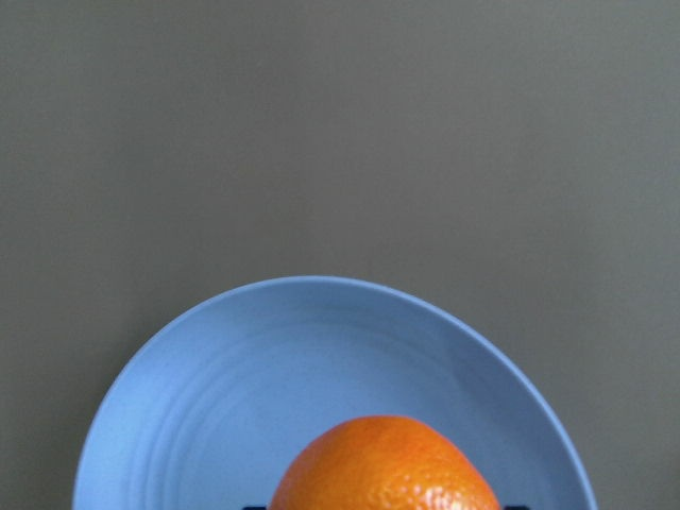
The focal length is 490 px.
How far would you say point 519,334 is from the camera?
222 millimetres

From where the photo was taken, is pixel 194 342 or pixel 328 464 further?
pixel 194 342

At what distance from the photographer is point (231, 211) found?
253 millimetres

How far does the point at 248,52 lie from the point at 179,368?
16.4 cm

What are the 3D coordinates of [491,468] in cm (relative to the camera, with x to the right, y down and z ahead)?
(6.5, 9.3, 21.4)

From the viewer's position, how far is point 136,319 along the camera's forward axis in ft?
0.849

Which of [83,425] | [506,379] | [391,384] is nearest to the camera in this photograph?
[506,379]

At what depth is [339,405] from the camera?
0.232m

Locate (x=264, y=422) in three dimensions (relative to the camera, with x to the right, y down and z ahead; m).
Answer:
(-0.037, 0.082, 0.238)

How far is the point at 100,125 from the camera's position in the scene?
0.887 feet

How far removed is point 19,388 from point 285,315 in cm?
16.3

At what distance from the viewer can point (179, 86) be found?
26.3 centimetres

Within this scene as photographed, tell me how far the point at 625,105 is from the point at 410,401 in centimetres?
16.4

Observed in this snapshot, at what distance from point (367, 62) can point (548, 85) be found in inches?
3.41

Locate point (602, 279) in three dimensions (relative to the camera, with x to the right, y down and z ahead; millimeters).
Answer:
(115, 12, 217)

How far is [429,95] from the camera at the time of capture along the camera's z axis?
0.237 m

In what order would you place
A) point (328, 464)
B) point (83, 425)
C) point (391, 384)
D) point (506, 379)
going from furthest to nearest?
point (83, 425) > point (391, 384) > point (506, 379) > point (328, 464)

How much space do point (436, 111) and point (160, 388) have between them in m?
0.187

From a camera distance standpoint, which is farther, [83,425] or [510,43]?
[83,425]

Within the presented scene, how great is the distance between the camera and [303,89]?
0.250 m

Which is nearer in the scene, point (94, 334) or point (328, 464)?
point (328, 464)

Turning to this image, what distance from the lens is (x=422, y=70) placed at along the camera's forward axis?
23.9cm

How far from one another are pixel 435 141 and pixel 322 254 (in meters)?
0.077
